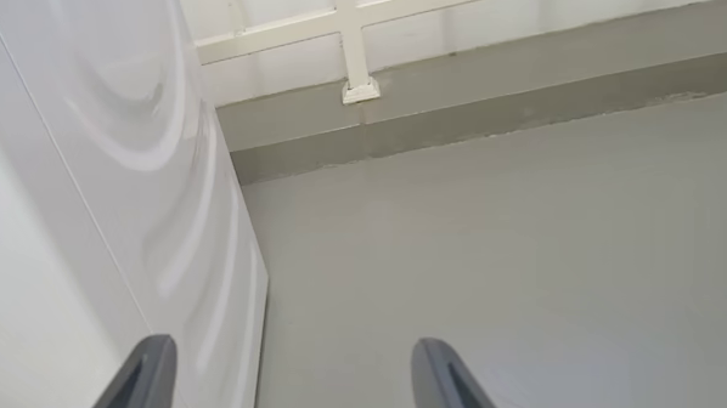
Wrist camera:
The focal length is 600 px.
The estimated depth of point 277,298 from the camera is 71cm.
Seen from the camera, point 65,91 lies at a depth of 31cm.
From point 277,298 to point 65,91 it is 44cm.
